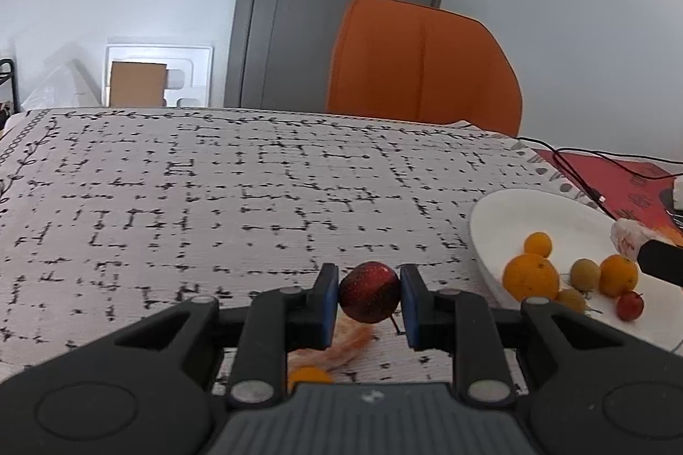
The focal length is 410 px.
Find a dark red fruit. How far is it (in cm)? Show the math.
Position in the image: (370, 286)
Endpoints: (369, 262), (369, 323)
Span in the image = 323 - 262 = 61 px
Actual span ≈ 2.1 cm
Distance = focal length * actual span / span in the image = 410 * 2.1 / 61 = 14.1 cm
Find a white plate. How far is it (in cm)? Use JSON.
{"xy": [503, 218], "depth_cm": 32.9}
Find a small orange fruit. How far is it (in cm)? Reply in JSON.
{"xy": [620, 274], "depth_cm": 28.2}
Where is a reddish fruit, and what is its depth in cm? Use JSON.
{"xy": [630, 306], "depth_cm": 26.2}
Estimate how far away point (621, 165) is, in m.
0.676
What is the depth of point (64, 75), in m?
1.158
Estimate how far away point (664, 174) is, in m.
0.713
